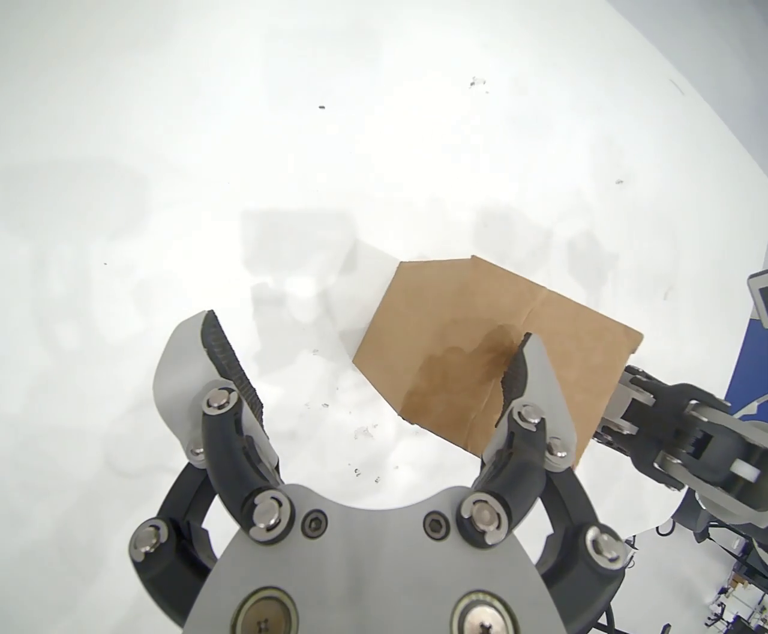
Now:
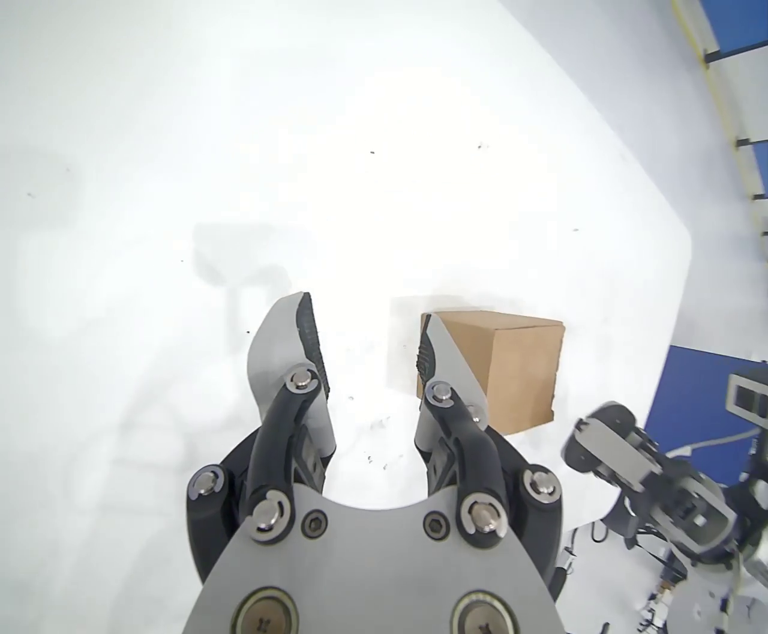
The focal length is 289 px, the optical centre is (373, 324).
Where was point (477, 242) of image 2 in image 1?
[477, 208]
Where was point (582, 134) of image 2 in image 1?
[618, 60]
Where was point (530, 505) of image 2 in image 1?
on the gripper
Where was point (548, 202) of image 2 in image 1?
[577, 148]
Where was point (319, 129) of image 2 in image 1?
[246, 90]
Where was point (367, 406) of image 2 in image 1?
[347, 414]
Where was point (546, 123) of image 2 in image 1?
[565, 47]
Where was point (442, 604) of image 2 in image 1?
on the gripper
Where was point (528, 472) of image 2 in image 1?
on the gripper
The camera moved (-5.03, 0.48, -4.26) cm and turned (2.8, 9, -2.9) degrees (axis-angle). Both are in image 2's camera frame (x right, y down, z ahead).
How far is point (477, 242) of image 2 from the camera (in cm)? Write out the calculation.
In image 1: (477, 208)
Lens distortion: small
Without the rotation = (477, 208) rotated by (-2.8, -9, 2.9) degrees = (432, 233)
Parallax in x = 432 - 477 = -45 px
Pixels from centre = 432 - 373 = 59 px
Depth = (focal length * move right - pixels from centre * move ahead) / parallax = (289 * (-5.03) - 59 * (-4.26)) / (-45) = (-1453.67 - (-251.34)) / (-45) = -1202.33 / (-45) = 26.7 cm
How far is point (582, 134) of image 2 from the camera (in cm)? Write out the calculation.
In image 1: (618, 60)
Lens distortion: too large to triangulate
Depth by eye ≈ 31.4 cm
